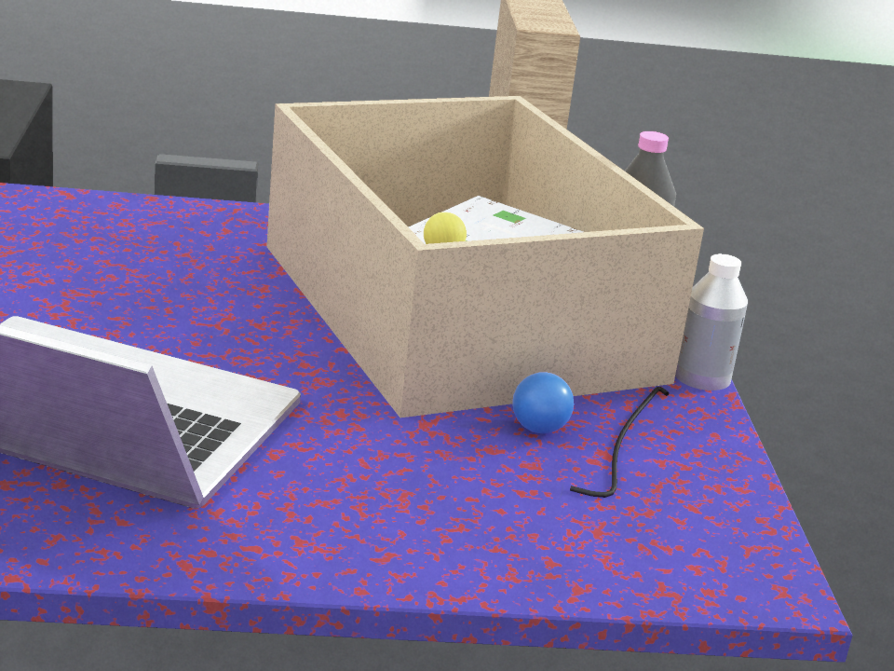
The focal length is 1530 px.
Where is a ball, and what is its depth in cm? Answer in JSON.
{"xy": [543, 403], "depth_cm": 139.1}
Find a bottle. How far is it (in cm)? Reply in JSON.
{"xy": [713, 326], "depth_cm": 151.0}
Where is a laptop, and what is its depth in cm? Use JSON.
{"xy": [129, 412], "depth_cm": 115.1}
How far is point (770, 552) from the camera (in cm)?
128.7
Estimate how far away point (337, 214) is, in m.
1.525
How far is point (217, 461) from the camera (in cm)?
129.8
